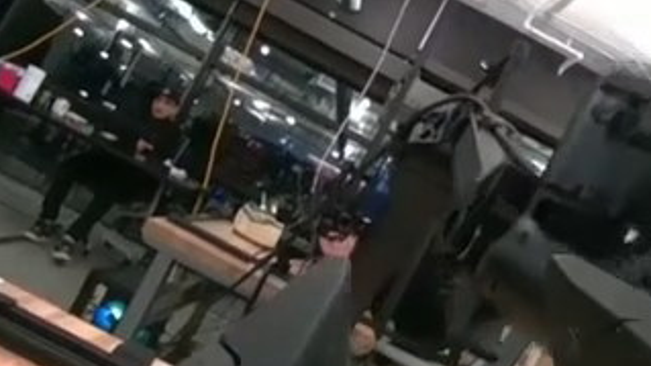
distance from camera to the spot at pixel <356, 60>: 16.1ft
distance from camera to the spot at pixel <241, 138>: 16.1ft
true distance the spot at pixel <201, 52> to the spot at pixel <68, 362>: 14.2ft
